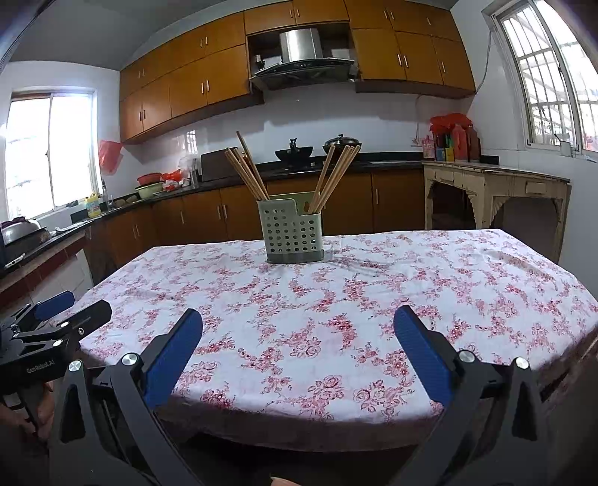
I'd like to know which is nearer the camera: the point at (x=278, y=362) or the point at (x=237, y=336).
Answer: the point at (x=278, y=362)
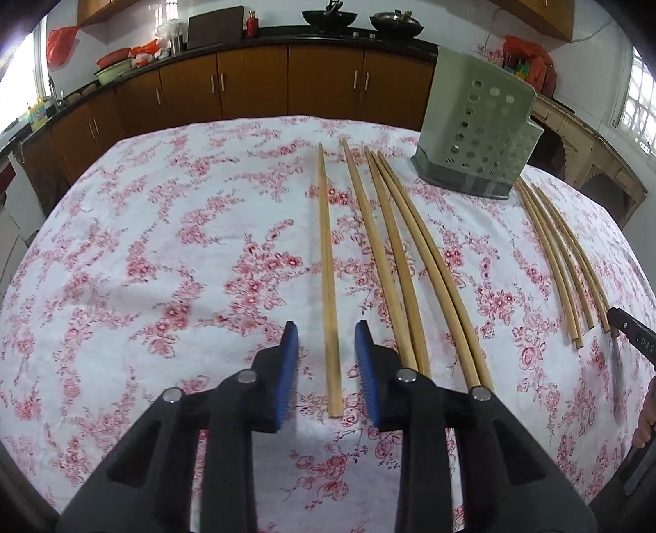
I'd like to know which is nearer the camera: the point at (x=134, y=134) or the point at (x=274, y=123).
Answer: the point at (x=274, y=123)
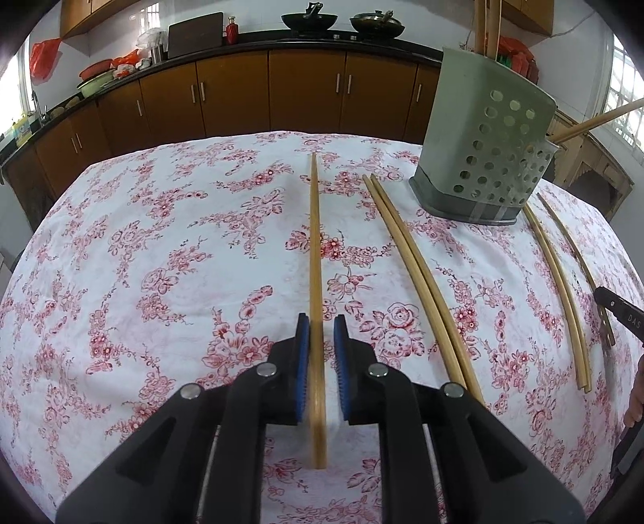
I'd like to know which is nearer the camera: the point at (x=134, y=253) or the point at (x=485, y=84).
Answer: the point at (x=485, y=84)
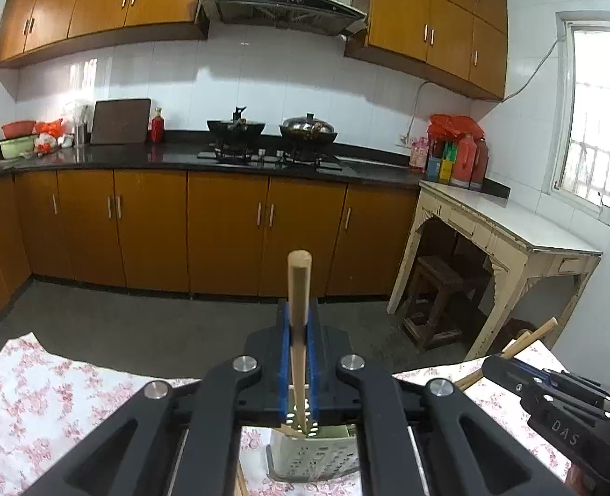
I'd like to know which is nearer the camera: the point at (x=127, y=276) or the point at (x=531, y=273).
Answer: the point at (x=531, y=273)
